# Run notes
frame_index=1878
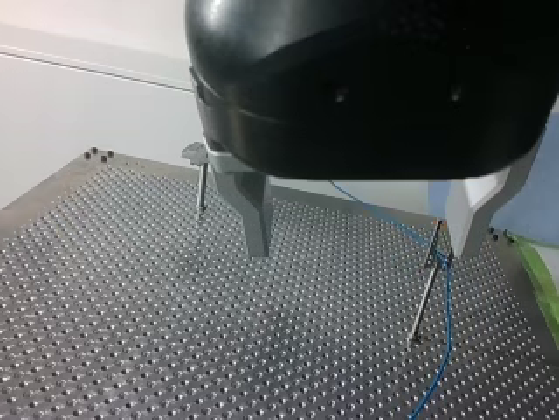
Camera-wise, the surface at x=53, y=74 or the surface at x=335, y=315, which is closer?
The surface at x=335, y=315

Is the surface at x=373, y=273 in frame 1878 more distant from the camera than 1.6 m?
No

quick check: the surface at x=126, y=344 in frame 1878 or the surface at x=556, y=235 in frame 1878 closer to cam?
The surface at x=126, y=344 in frame 1878

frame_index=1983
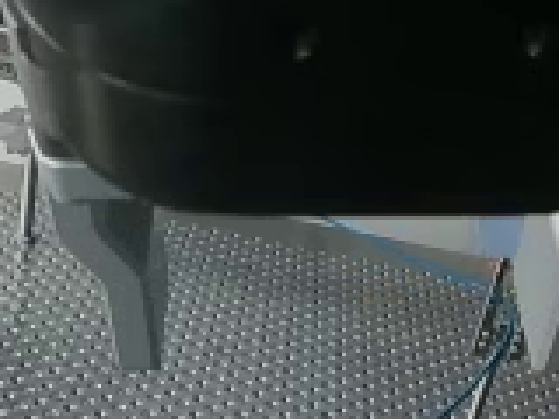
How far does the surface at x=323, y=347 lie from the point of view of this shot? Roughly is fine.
0.81 m

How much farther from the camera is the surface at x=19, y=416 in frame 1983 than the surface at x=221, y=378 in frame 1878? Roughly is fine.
0.10 m

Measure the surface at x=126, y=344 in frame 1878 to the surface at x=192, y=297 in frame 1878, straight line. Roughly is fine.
0.11 m

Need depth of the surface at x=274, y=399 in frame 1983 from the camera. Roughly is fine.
0.73 m

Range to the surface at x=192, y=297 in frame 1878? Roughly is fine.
0.67 m

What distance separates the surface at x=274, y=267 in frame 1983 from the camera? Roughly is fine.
0.92 m

